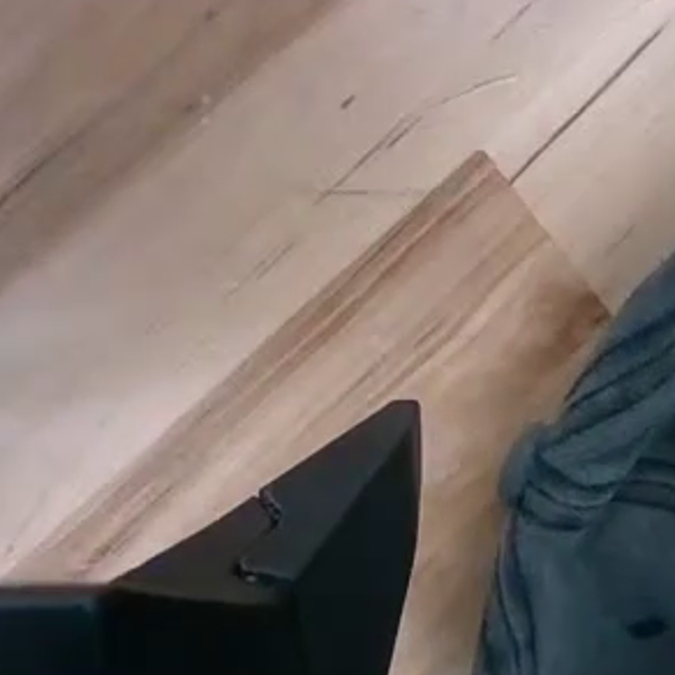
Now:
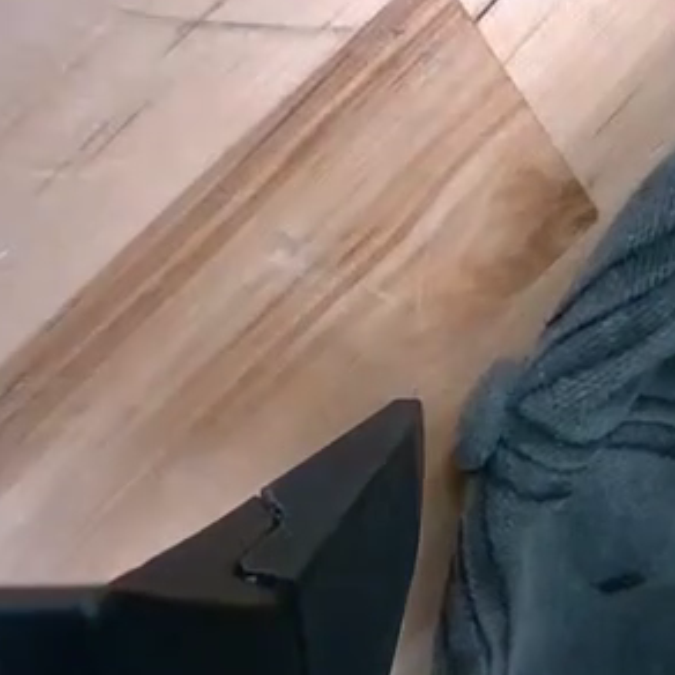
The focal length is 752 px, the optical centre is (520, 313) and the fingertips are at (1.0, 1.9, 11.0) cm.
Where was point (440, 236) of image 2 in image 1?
[487, 329]
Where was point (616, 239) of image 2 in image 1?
[612, 332]
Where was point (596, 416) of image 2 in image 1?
[599, 465]
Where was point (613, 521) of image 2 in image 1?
[636, 568]
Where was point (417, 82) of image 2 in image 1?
[470, 224]
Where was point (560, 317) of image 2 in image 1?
[574, 390]
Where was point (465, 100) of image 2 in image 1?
[505, 235]
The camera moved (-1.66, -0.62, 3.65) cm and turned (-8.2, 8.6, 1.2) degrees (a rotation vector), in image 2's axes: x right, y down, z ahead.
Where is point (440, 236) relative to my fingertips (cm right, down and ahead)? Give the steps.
Match in image 1: (487, 329)
Lens distortion: small
Without the rotation = (487, 329) rotated by (8.2, -8.6, -1.2) degrees = (371, 222)
Shift in x = 371 − 440 = -69 px
Pixels from centre = 371 − 520 = -149 px
Depth = (focal length × move right − pixels from centre × move ahead) ÷ shift = (752 × (-1.66) − (-149) × 3.65) ÷ (-69) = (-1248.32 − (-543.85)) ÷ (-69) = -704.47 ÷ (-69) = 10.2 cm
Right of the camera = (x − centre x) × depth ÷ focal length = (440 − 520) × 10.2 ÷ 752 = -1.1 cm
Down from the camera = (y − centre y) × depth ÷ focal length = (236 − 313) × 10.2 ÷ 752 = -1.0 cm
From the fingertips = (right, down, depth) − fingertips = (-1.1, -1.0, 10.2) − (1.0, 1.9, 11.0) = (-2.1, -2.9, -0.8) cm
Would the fingertips close on that exact spot? no
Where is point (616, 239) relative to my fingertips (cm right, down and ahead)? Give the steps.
Match in image 1: (612, 332)
Lens distortion: small
Without the rotation = (612, 332) rotated by (8.2, -8.6, -1.2) degrees = (498, 223)
Shift in x = 498 − 616 = -118 px
Pixels from centre = 498 − 520 = -22 px
Depth = (focal length × move right − pixels from centre × move ahead) ÷ shift = (752 × (-1.66) − (-22) × 3.65) ÷ (-118) = (-1248.32 − (-80.3)) ÷ (-118) = -1168.02 ÷ (-118) = 9.9 cm
Right of the camera = (x − centre x) × depth ÷ focal length = (616 − 520) × 9.9 ÷ 752 = 1.3 cm
Down from the camera = (y − centre y) × depth ÷ focal length = (239 − 313) × 9.9 ÷ 752 = -1.0 cm
From the fingertips = (right, down, depth) − fingertips = (1.3, -1.0, 9.9) − (1.0, 1.9, 11.0) = (0.3, -2.9, -1.1) cm
Would the fingertips close on that exact spot? no
